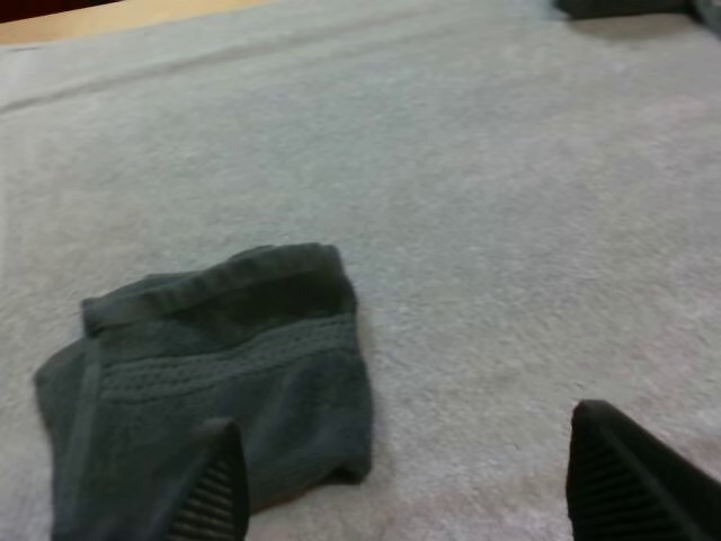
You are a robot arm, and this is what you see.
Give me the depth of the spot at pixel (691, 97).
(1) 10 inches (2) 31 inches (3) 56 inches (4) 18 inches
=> 4
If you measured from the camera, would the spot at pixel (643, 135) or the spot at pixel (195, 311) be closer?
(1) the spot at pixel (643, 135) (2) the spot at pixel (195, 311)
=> 2
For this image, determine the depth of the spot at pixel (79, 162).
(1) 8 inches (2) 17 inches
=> 2
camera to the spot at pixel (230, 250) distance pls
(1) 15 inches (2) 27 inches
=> 1
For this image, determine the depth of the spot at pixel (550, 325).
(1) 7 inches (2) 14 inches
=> 2
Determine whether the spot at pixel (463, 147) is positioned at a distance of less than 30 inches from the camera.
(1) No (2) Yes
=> 2
